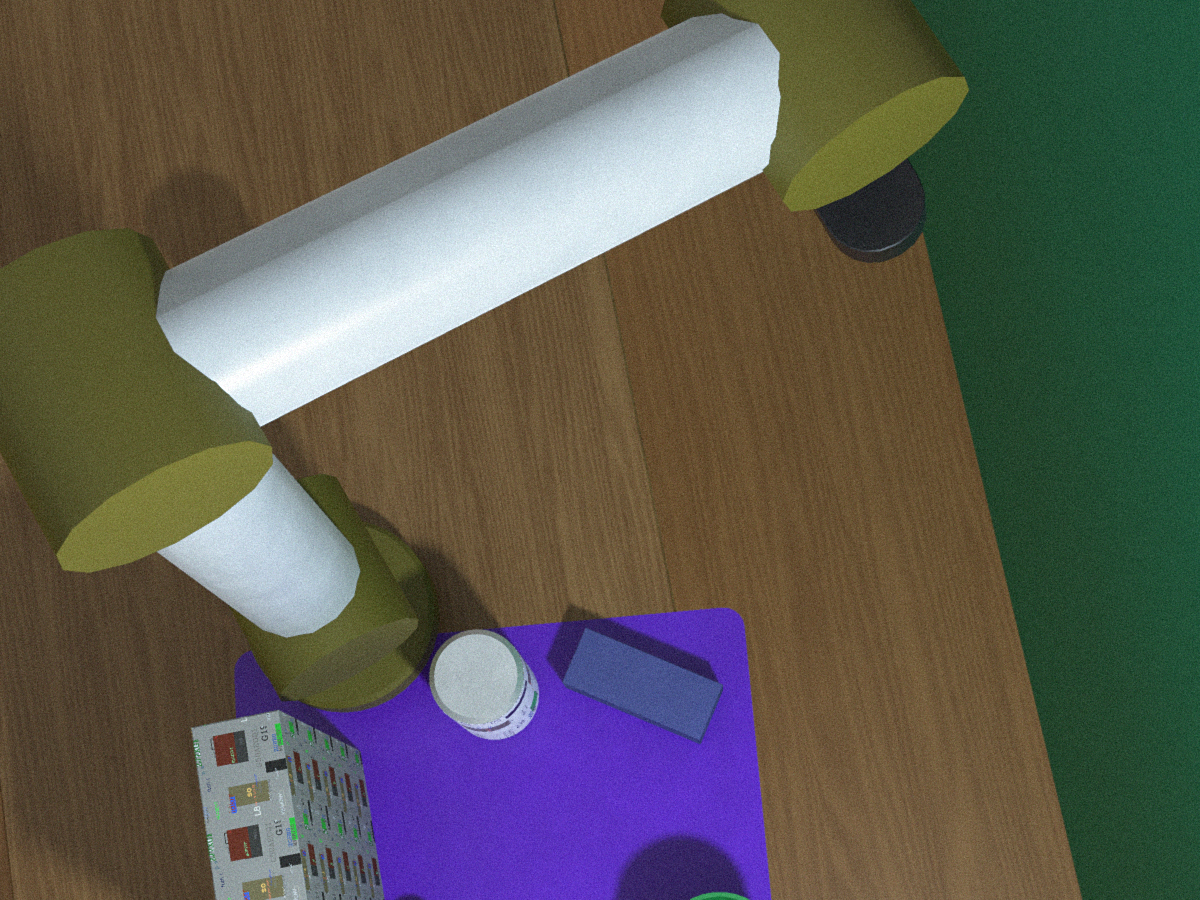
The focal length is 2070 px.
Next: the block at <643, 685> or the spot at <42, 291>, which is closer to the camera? spot at <42, 291>
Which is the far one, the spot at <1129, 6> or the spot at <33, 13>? spot at <33, 13>
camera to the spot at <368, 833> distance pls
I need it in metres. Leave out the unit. 1.51
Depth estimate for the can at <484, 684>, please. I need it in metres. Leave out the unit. 1.43
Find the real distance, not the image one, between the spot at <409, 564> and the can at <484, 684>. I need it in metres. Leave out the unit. 0.15
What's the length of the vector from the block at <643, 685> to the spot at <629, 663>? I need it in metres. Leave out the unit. 0.02
